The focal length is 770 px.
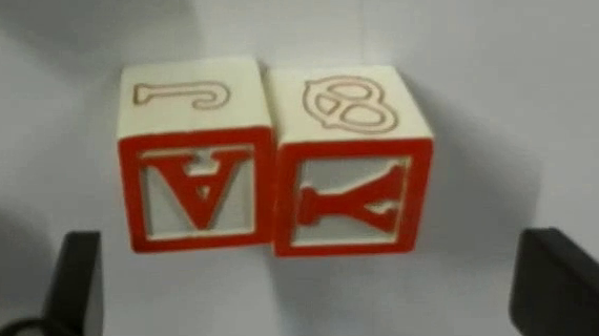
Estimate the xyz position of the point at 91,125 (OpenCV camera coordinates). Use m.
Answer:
(-0.048, -0.010, 0.174)

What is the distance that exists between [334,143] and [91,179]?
2.52 inches

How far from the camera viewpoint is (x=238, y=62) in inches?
6.63

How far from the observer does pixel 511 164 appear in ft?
0.656

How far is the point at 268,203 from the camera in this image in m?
0.160

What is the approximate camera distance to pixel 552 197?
0.683ft

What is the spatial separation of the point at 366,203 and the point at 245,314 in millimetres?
68

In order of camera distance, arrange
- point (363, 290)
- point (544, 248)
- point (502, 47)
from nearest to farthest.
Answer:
point (544, 248) → point (502, 47) → point (363, 290)

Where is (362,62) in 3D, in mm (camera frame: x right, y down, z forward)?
(13, -24, 177)

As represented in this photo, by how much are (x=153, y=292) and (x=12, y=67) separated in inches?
2.98

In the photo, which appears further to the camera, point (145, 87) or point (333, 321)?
point (333, 321)

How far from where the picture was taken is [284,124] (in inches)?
6.18

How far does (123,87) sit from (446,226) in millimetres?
95

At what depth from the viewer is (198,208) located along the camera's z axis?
0.157 meters

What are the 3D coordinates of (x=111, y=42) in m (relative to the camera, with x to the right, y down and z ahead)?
(-0.041, -0.027, 0.163)

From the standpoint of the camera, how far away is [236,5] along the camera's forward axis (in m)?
0.164

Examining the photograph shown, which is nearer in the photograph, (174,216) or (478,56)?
(174,216)

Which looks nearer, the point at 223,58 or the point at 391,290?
the point at 223,58

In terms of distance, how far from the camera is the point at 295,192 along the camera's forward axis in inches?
6.29

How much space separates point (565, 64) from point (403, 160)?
1.99 inches

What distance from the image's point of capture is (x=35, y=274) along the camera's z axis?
197 millimetres

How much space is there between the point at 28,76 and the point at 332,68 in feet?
0.223

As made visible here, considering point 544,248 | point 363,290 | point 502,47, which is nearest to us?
point 544,248
